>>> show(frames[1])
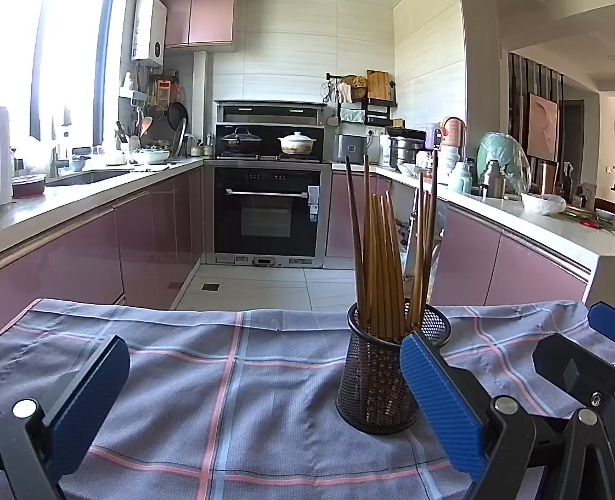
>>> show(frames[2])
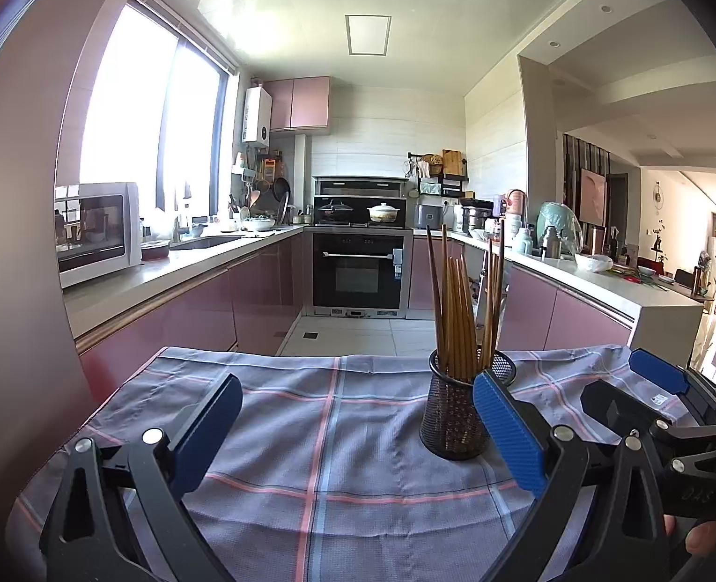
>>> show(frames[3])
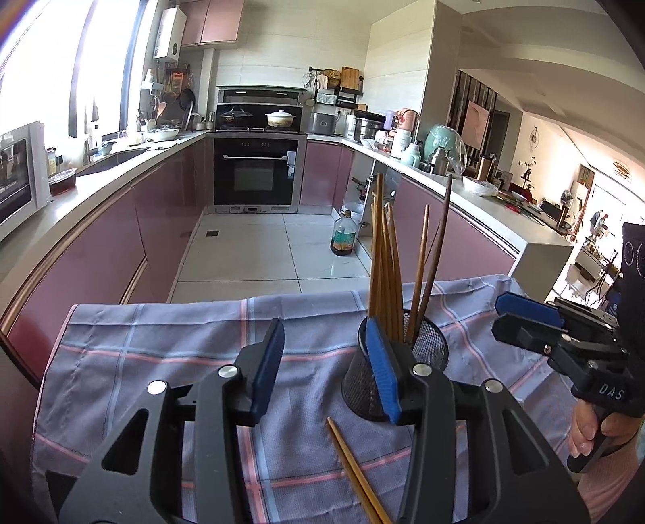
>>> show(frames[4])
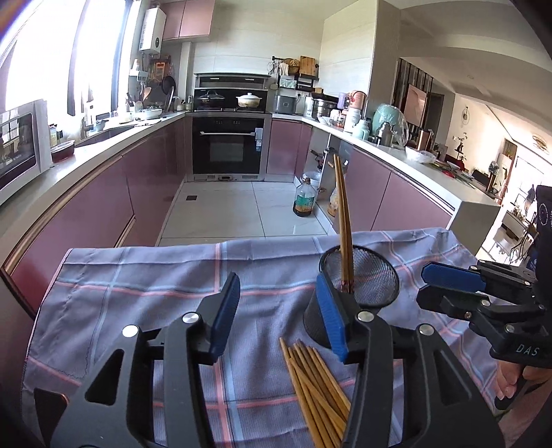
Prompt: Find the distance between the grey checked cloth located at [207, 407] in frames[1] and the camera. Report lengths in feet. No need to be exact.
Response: 1 ft

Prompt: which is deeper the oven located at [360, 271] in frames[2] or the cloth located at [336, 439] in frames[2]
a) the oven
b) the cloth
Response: a

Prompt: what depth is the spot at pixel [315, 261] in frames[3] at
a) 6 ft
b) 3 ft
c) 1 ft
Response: a

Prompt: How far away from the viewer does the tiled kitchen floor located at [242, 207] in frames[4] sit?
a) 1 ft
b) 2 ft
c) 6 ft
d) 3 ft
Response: c

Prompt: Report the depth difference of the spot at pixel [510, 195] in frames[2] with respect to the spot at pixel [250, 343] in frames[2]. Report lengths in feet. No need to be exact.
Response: 1 ft

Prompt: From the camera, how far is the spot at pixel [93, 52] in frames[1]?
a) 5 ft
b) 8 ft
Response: a

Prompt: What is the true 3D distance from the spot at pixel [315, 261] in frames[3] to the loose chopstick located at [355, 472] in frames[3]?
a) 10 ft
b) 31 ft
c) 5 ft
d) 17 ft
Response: c

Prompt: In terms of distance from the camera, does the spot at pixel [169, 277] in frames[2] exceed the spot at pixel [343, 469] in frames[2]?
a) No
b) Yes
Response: b

